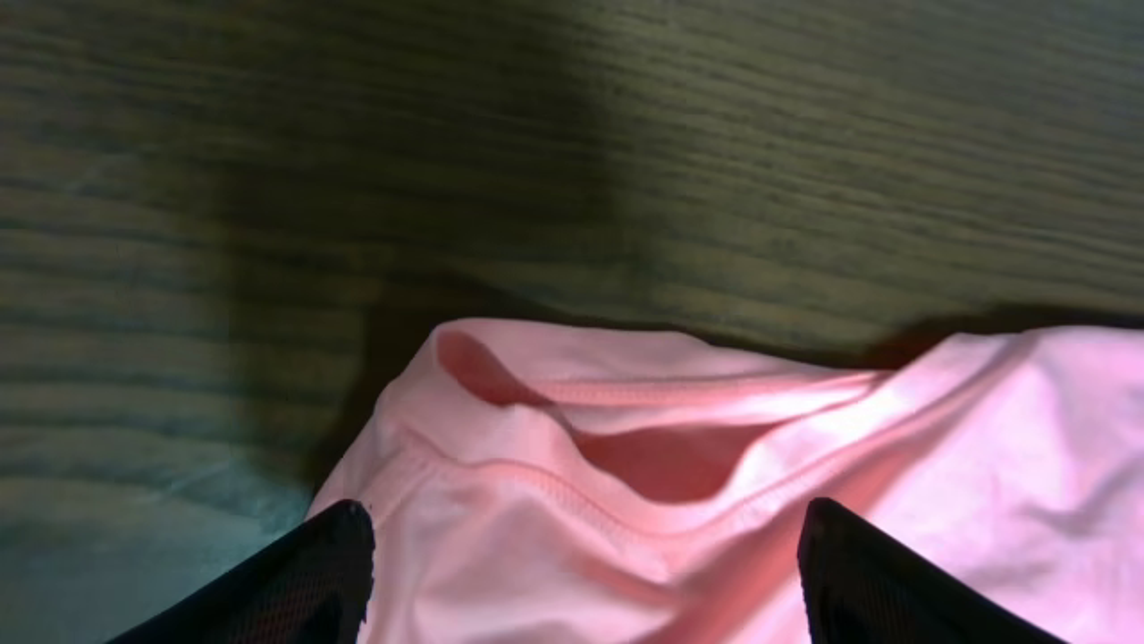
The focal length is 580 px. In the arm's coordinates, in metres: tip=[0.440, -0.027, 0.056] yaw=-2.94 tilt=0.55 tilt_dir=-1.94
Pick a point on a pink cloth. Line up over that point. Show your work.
Pink cloth: pixel (585, 467)
Spot straight below the gripper: (510, 460)
Error right in the picture ≈ 0.020 m
Error up in the picture ≈ -0.004 m
Picture right, in the arm's axes = (cos(yaw), sin(yaw)) = (cos(-2.94), sin(-2.94)) = (-0.980, -0.200)
Picture up, in the arm's axes = (-sin(yaw), cos(yaw)) = (0.200, -0.980)
Move = error right * picture right + error up * picture up = 0.020 * (-0.980, -0.200) + (-0.004) * (0.200, -0.980) = (-0.020, 0.000) m
New position = tip + move = (0.440, -0.027) + (-0.020, 0.000) = (0.420, -0.027) m
Distance to move = sqrt((-0.020)^2 + 0.000^2) = 0.02000 m
Lined up before the move (within 0.02 m)? 0.02000 >= 0.02, so no
